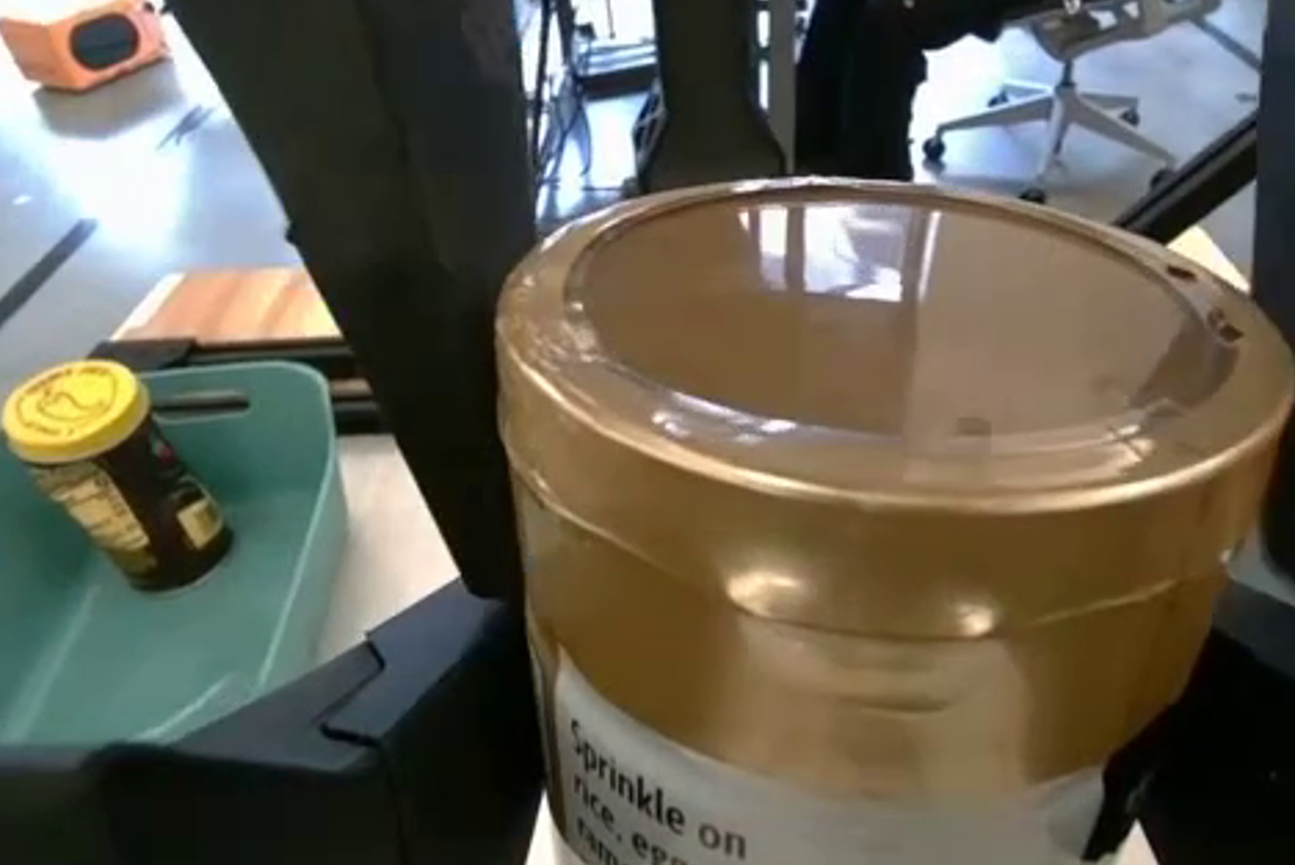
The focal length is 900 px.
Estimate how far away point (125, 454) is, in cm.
37.0
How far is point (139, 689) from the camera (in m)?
0.382
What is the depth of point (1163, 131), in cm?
266.7
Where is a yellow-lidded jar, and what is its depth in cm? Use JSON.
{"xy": [109, 473], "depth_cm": 36.9}
